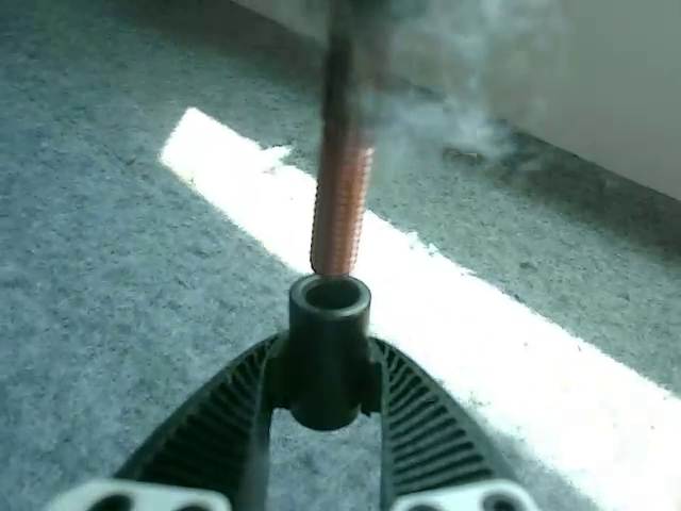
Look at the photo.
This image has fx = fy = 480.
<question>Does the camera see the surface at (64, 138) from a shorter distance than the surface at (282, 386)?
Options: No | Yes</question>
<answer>No</answer>
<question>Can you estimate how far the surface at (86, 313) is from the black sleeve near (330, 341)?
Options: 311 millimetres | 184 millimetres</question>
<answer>184 millimetres</answer>
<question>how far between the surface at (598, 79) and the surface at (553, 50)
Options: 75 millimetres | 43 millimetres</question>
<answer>43 millimetres</answer>
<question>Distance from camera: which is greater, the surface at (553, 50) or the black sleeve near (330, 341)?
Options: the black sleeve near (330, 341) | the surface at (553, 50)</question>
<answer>the surface at (553, 50)</answer>
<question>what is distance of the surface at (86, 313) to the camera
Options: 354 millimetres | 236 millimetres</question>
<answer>236 millimetres</answer>
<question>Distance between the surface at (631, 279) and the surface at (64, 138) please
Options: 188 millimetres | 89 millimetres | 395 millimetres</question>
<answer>395 millimetres</answer>
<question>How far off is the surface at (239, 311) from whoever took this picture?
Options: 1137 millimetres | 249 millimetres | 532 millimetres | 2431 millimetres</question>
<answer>249 millimetres</answer>
